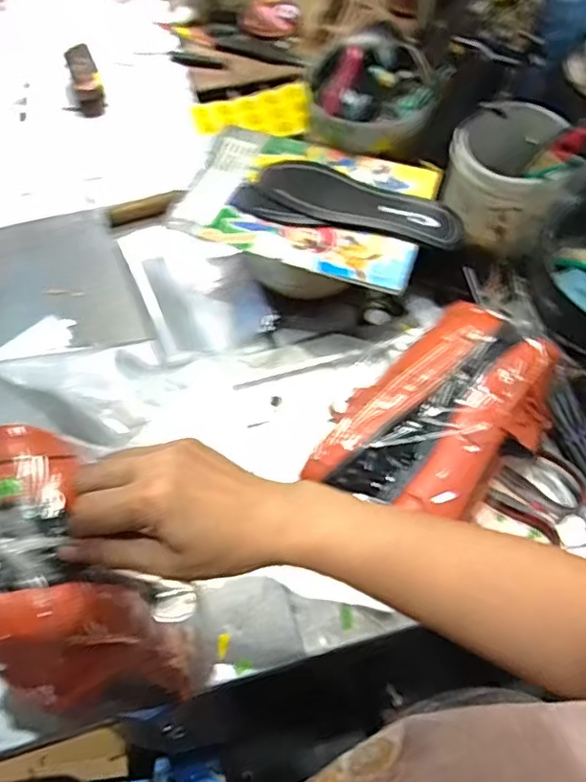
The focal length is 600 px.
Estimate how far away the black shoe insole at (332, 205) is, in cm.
62.4
